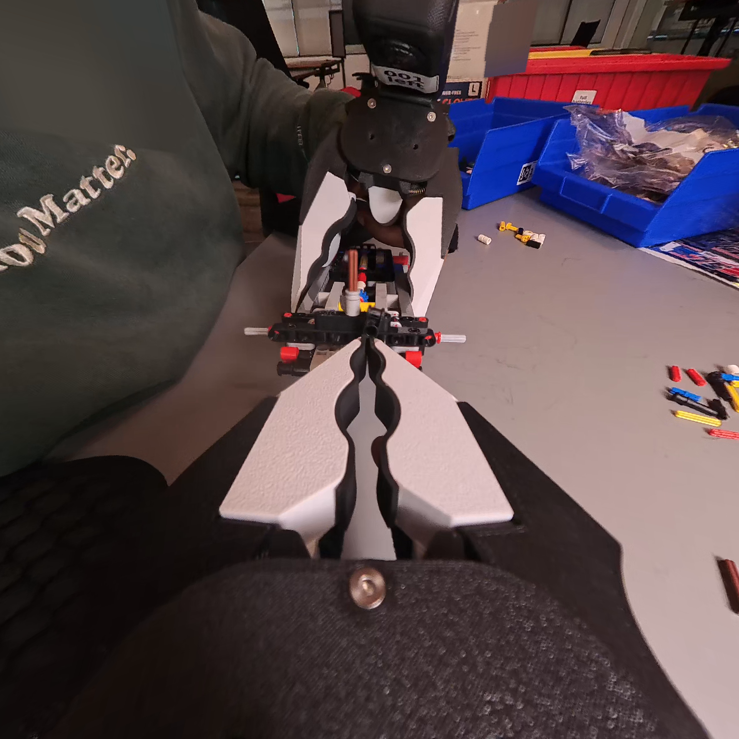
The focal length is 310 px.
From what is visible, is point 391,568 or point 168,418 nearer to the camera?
point 391,568

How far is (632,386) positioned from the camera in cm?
23.6

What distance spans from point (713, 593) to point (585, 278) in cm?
29.5

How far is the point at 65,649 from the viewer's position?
128 mm

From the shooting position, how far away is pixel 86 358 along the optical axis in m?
0.199

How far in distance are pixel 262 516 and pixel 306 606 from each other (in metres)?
0.021

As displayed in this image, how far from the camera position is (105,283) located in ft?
0.707

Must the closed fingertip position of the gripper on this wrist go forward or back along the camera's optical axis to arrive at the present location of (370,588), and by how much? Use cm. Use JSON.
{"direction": "back", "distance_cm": 10.0}

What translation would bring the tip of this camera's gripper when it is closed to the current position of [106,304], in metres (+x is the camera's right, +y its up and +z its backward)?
(-0.182, 0.031, -0.061)

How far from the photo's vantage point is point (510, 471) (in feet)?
0.240

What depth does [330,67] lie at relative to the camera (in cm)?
416.4

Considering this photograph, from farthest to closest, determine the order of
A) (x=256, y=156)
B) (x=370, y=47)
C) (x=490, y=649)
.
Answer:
(x=256, y=156) > (x=370, y=47) > (x=490, y=649)

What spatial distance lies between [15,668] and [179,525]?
0.150 metres

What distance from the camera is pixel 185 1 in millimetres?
269

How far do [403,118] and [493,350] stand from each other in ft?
0.600

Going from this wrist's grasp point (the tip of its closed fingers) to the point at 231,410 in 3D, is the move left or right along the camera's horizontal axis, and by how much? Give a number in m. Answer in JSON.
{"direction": "left", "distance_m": 0.104}

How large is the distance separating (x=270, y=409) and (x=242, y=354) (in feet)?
0.673

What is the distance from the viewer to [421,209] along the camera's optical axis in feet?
0.702

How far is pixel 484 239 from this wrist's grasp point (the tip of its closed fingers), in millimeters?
330

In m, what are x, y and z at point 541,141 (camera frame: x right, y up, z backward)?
(0.263, 0.350, -0.475)

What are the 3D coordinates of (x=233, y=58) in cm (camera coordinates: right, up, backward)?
(-14.0, 32.0, -31.9)

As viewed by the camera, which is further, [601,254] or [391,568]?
[601,254]

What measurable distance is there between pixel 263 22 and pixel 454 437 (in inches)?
58.48

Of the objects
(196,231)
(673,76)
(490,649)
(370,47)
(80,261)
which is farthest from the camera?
(673,76)

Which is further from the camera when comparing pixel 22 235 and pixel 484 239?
pixel 484 239

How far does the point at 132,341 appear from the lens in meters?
0.227

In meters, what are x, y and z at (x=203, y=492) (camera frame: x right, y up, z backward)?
(-0.036, -0.027, -0.068)
